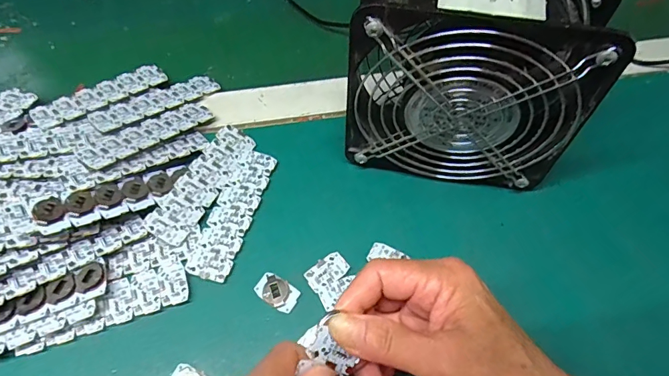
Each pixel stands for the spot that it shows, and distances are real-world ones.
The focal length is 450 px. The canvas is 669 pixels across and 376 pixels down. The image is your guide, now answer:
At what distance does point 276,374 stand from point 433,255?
164 mm

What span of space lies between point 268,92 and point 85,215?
179 millimetres

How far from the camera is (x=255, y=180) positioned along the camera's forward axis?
344 mm

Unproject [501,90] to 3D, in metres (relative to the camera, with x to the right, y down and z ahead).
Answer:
(0.098, -0.057, 0.263)

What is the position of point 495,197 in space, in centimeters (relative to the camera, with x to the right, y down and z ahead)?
(12.4, 0.7, 34.4)

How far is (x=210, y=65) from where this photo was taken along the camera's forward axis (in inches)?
16.64

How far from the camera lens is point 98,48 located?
0.437 m

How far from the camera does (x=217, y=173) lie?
34.3 centimetres

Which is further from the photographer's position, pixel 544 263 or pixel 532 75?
pixel 544 263

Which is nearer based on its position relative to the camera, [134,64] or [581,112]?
[581,112]

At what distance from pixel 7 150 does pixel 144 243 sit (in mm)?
116

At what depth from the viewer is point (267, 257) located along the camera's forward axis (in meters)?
0.314

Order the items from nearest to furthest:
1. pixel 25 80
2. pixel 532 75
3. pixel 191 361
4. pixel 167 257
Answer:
pixel 532 75
pixel 191 361
pixel 167 257
pixel 25 80

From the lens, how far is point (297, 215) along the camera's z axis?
0.333 m

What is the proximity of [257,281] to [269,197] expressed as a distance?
0.217ft

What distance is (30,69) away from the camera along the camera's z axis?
1.368ft

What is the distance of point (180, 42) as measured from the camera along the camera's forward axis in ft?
1.440

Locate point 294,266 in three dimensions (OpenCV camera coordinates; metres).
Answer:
(-0.028, 0.055, 0.310)

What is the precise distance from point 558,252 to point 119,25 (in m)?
0.457

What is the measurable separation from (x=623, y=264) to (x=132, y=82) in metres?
0.413

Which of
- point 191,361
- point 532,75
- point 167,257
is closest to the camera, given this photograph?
point 532,75

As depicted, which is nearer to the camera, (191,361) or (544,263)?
(191,361)

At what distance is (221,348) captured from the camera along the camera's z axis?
0.284m
